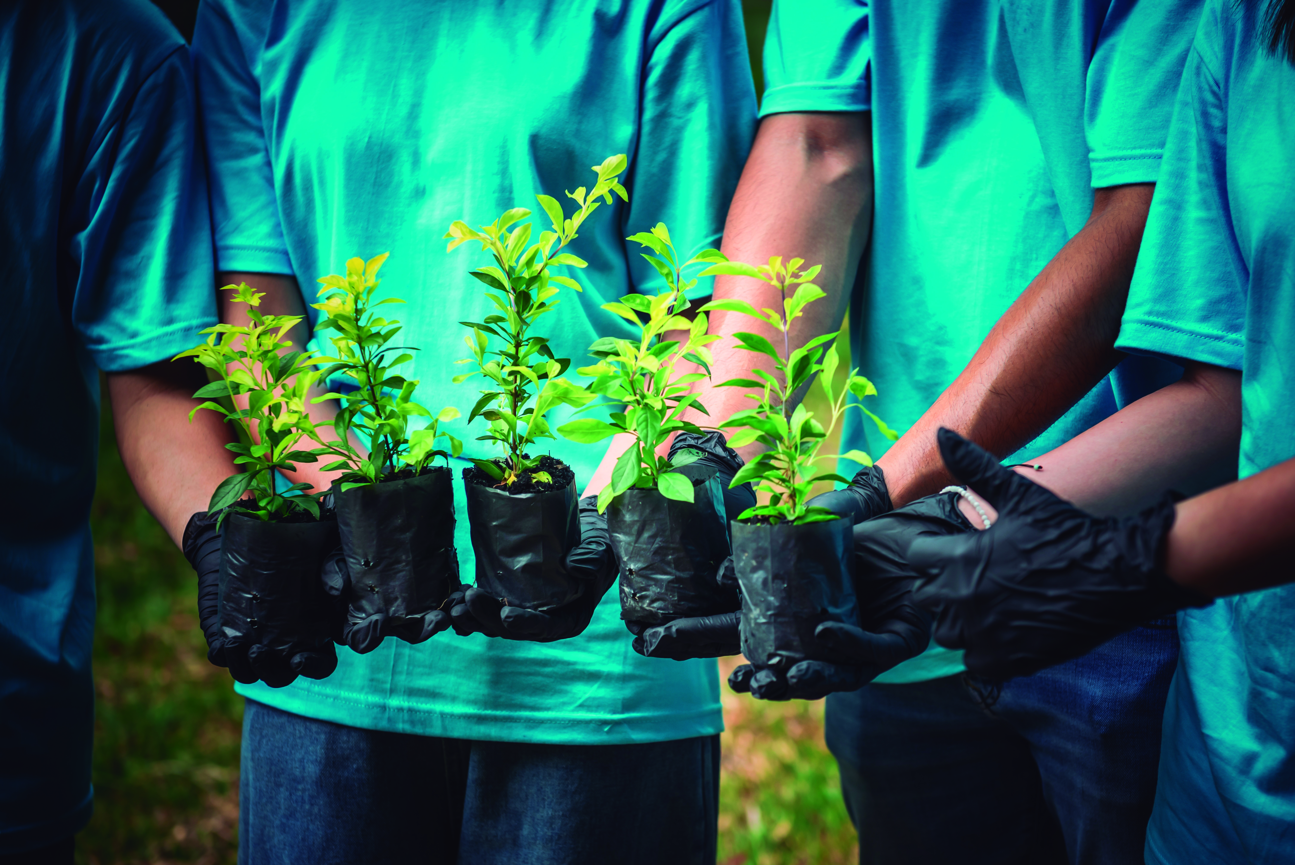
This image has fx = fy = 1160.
Find the distance between the glove cuff at (1154, 558) and the camera.

27.4 inches

Could you estimate how far the t-shirt sleeve at (1190, 240) is from the camera?

32.5 inches

The spot at pixel (10, 73) or the black latex glove at (1040, 574), which one's closer?

the black latex glove at (1040, 574)

Give the depth of the black plastic nursery bag at (276, 587) relative to the camera.

35.1 inches

